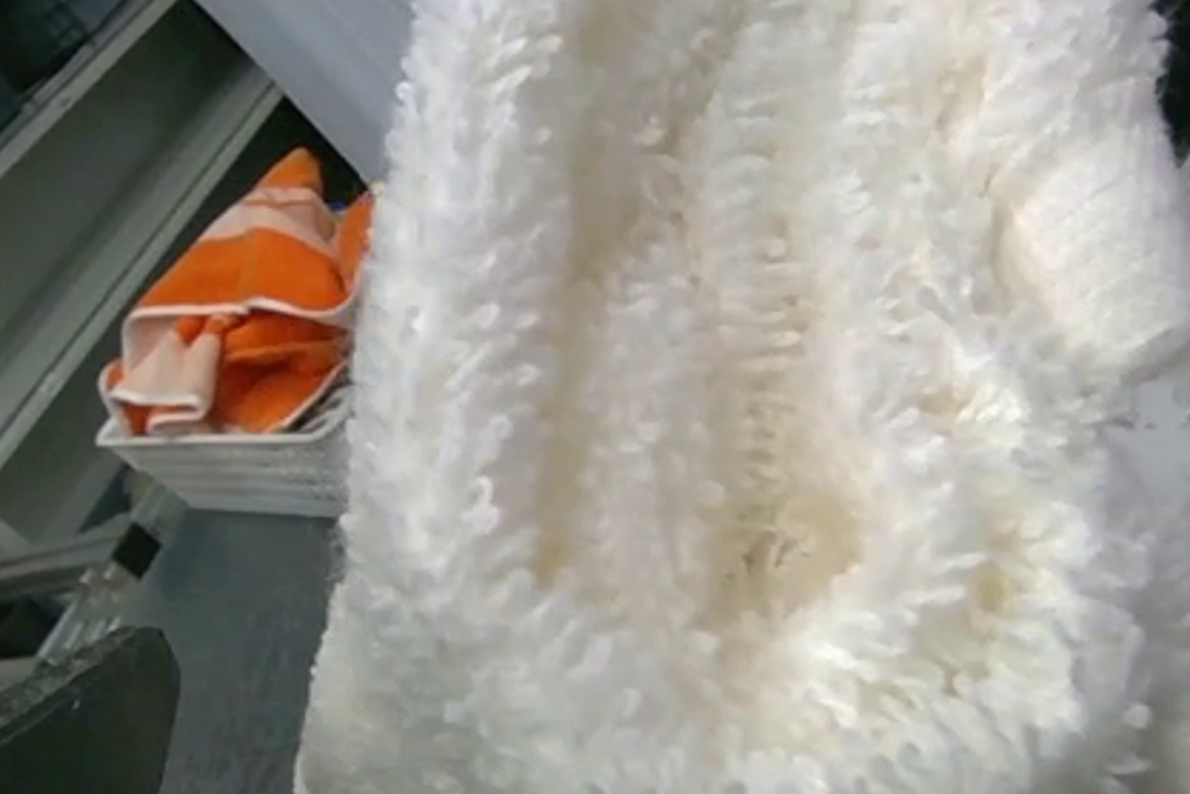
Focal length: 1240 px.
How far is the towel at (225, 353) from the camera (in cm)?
75.9
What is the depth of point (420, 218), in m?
0.068
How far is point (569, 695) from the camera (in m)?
0.064
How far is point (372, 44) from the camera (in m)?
0.420
